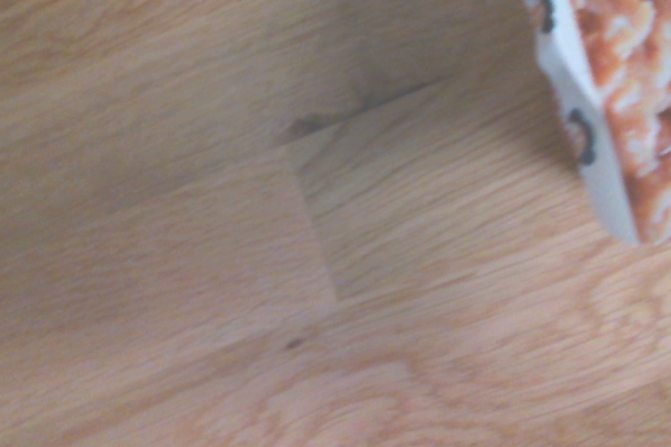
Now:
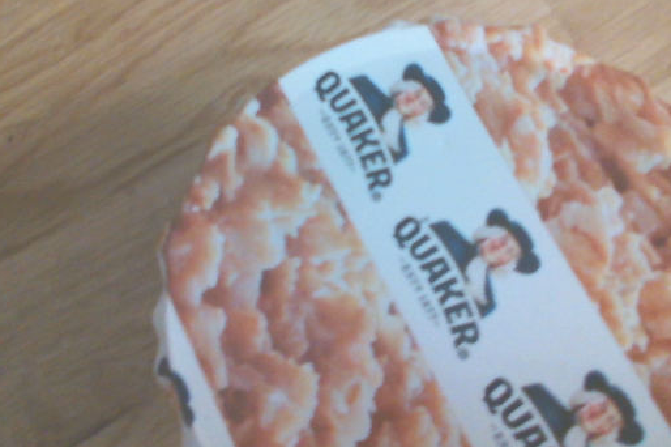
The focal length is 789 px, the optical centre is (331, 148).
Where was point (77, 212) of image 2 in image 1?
out of view
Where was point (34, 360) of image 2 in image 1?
[371, 31]
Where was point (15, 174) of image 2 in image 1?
out of view
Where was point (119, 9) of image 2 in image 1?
out of view
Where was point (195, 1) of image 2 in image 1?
out of view
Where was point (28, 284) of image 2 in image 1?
out of view
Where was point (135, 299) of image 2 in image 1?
out of view
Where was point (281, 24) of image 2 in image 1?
out of view
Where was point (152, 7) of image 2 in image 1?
out of view
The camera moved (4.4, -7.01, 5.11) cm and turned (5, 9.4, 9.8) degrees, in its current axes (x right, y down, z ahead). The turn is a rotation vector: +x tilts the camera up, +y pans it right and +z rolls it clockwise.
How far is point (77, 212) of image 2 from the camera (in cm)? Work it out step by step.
Same point in image 1: out of view, so can't triangulate
Depth by eye ≈ 22.4 cm
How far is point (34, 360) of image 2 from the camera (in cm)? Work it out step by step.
Same point in image 1: (371, 31)
Lens distortion: small
Without the rotation = (371, 31) rotated by (-5, -9.4, -9.8) degrees = (227, 106)
Parallax in y = 106 − 360 = -254 px
Pixels from centre = 106 − 148 = -42 px
Depth = (focal length × move down − pixels from centre × move ahead) ÷ parallax = (789 × (-7.01) − (-42) × 5.11) ÷ (-254) = (-5530.89 − (-214.62)) ÷ (-254) = -5316.27 ÷ (-254) = 20.9 cm
